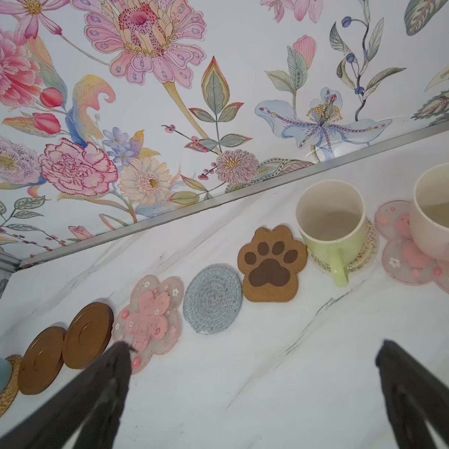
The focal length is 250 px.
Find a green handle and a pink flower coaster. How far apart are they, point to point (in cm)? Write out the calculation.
Green handle: pixel (339, 270), depth ≈ 27.0 cm
Pink flower coaster: pixel (147, 324), depth ≈ 44.3 cm
Difference in the image plane ≈ 30.7 cm
Depth difference = 44.3 - 27.0 = 17.3 cm
Total distance = √(difference in the image plane² + depth difference²) = √(30.7² + 17.3²) = 35.2 cm
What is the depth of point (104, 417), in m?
0.08
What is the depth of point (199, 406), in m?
0.35
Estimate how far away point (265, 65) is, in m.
0.37
